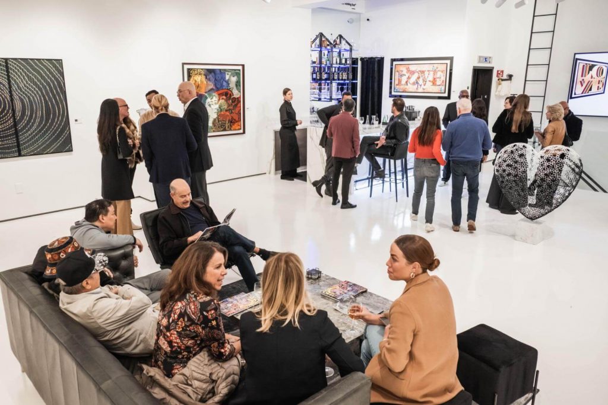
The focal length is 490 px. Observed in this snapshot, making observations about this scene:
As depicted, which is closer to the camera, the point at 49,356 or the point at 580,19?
the point at 49,356

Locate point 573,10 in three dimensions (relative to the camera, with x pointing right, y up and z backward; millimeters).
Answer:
(5521, 3932, -9969)

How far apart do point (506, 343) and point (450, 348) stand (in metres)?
0.82

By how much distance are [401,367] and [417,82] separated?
32.0ft

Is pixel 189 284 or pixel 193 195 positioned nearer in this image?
pixel 189 284

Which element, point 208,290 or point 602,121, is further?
point 602,121

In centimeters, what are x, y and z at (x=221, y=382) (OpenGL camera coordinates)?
(-40, -87, -234)

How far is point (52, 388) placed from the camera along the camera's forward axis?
100 inches

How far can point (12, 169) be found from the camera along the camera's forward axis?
648 centimetres

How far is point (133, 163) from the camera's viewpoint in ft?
17.4

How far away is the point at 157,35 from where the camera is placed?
754 centimetres

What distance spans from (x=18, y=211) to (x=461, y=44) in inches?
339

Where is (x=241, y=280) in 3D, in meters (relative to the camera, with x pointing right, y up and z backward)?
(-0.57, -0.72, -4.50)

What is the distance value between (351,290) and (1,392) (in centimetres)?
232

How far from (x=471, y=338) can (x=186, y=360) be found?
1629mm

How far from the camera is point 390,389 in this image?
2.23 meters

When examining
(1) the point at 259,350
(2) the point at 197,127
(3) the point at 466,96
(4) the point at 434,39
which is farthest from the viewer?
(4) the point at 434,39

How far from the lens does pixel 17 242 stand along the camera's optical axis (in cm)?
574

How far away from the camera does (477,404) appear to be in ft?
8.85

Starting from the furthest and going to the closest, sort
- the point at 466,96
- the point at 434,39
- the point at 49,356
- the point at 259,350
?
the point at 434,39 → the point at 466,96 → the point at 49,356 → the point at 259,350

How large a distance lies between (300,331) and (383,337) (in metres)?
0.79

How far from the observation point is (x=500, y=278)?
4852mm

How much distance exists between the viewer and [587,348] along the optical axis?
366 cm
